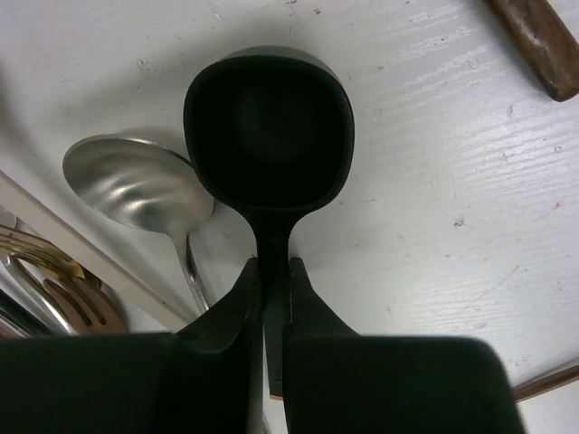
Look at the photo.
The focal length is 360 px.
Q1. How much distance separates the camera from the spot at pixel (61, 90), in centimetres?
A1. 12.0 centimetres.

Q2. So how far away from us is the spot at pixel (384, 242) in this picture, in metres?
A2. Close to 0.140 metres.

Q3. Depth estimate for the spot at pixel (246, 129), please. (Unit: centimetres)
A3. I'd estimate 10.9 centimetres.

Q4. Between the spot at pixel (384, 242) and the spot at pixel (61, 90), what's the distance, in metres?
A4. Roughly 0.128 metres in a straight line.

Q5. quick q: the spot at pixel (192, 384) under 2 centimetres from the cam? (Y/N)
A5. N

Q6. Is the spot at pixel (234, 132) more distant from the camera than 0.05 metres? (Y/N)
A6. Y

